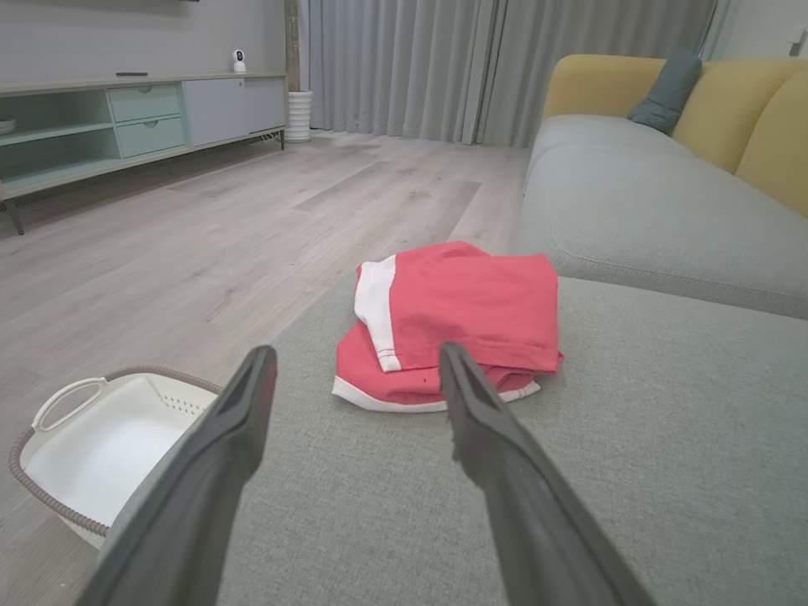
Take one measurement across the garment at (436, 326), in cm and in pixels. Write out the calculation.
Real size ≈ 15.7 cm
Opposite edges: (350, 330), (555, 322)
Size in the image = √((555 - 350)² + (330 - 322)²) = 205 px
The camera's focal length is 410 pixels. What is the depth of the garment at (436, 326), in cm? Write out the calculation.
Distance = focal length × real size / size in the image = 410 × 15.7 / 205 = 31.4 cm
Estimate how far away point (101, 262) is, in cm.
136.8
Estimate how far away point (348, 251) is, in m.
1.490
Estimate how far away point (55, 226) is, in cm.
163.9
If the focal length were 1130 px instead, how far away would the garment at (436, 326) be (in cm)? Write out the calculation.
Distance = focal length × real size / size in the image = 1130 × 15.7 / 205 = 86.5 cm
